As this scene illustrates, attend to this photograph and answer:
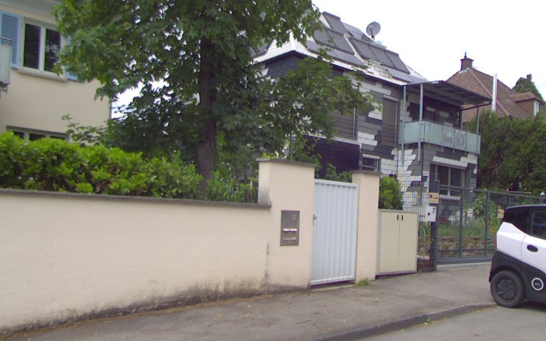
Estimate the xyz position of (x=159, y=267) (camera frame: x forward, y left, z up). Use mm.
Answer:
(6175, 1406, -1159)

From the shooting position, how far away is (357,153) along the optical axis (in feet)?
69.5

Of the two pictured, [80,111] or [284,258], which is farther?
[80,111]

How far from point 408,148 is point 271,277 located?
16.9 metres

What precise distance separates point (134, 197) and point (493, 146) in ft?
82.9

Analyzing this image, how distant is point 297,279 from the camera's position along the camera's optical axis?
24.9ft

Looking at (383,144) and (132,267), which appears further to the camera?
(383,144)

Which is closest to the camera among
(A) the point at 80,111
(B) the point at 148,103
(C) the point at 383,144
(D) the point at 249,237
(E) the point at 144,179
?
(E) the point at 144,179

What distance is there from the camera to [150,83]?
26.5 feet

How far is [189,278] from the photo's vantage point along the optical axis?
21.2 feet

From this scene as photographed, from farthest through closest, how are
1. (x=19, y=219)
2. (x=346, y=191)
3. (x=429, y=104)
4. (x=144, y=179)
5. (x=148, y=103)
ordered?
1. (x=429, y=104)
2. (x=148, y=103)
3. (x=346, y=191)
4. (x=144, y=179)
5. (x=19, y=219)

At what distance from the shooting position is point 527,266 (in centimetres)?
723

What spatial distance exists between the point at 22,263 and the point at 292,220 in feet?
12.3

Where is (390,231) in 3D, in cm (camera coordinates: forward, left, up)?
(900, -216, -108)

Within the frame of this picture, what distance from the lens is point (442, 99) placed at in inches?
998

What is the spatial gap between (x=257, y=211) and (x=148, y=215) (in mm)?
1652

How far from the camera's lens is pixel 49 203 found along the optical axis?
17.8ft

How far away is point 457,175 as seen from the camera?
82.4 ft

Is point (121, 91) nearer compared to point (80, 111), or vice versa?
point (121, 91)

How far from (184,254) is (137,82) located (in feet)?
9.31

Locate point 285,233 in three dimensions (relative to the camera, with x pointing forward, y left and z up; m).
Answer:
(7.36, -0.19, -0.90)

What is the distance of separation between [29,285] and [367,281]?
17.2ft

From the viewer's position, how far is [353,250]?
8.52 meters
